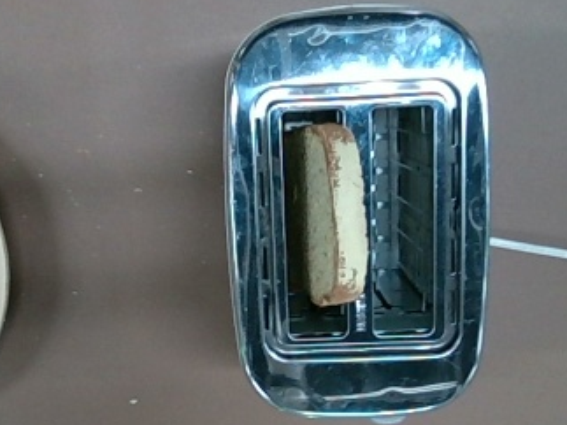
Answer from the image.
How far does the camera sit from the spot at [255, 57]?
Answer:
I'd say 15.3in.
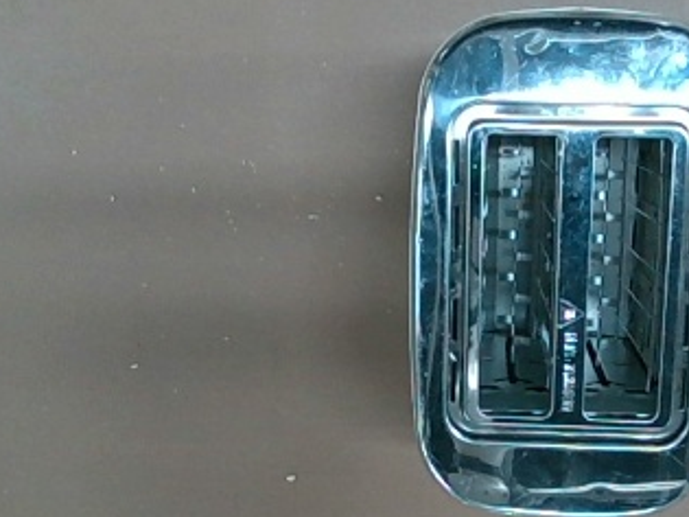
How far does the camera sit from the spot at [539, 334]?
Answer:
I'd say 18.6in.
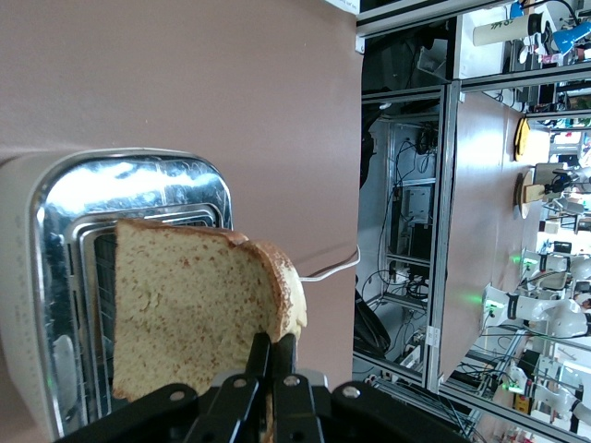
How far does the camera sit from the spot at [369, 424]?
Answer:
I'd say 3.8in.
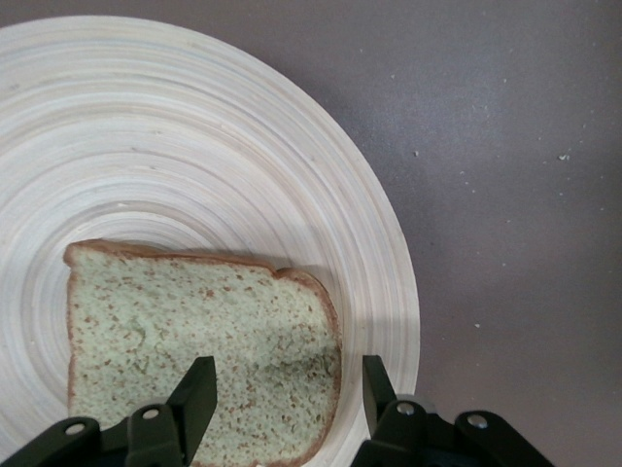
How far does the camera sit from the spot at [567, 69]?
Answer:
I'd say 8.0in.
